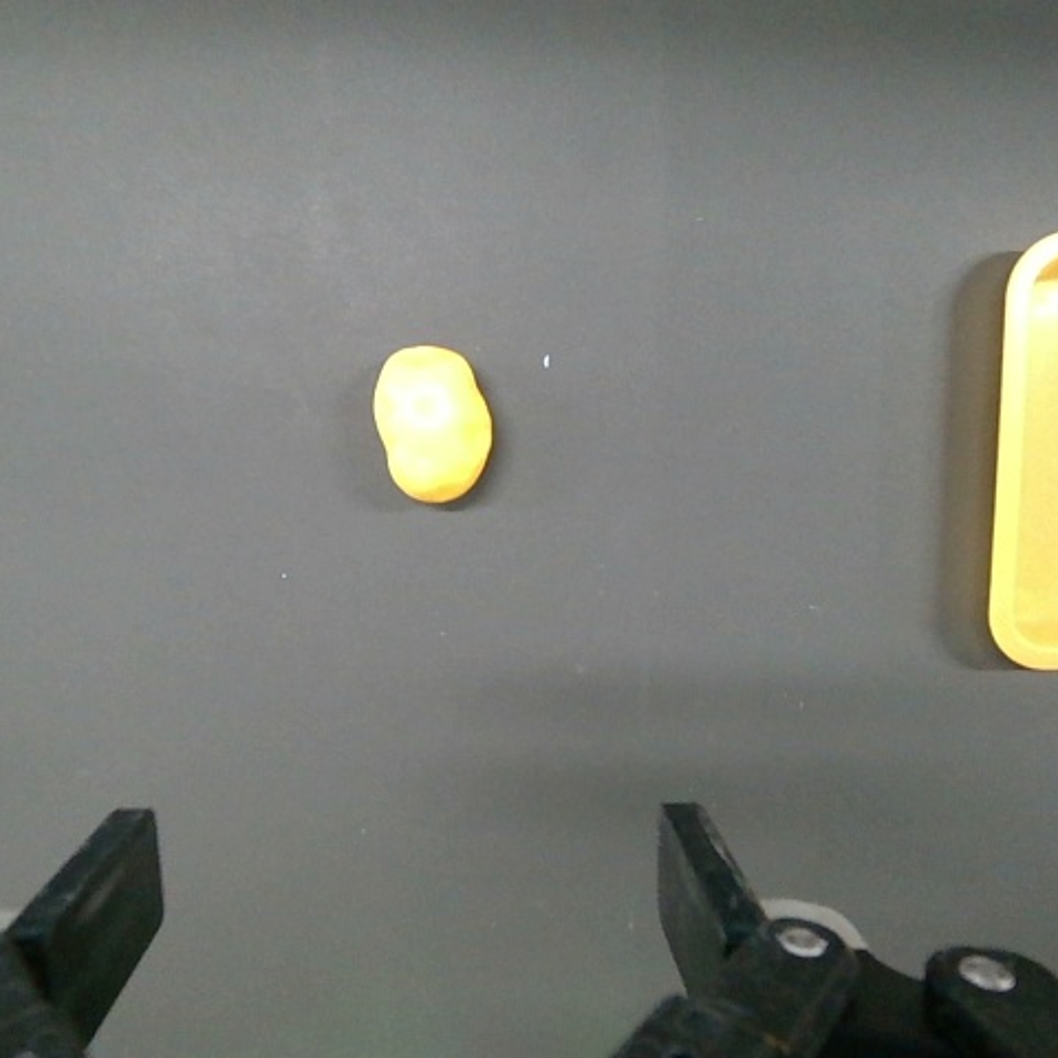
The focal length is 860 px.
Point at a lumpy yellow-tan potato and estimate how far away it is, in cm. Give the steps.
Location: (430, 408)
Edges: (412, 346), (456, 499)
Apparent span = √((456 - 412)² + (499 - 346)²) = 159 px
Real span ≈ 9.5 cm
Depth = focal length × real span / apparent span = 860 × 9.5 / 159 = 51.4 cm
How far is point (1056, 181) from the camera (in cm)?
51.6
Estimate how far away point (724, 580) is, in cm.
55.3
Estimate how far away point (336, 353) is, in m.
0.54
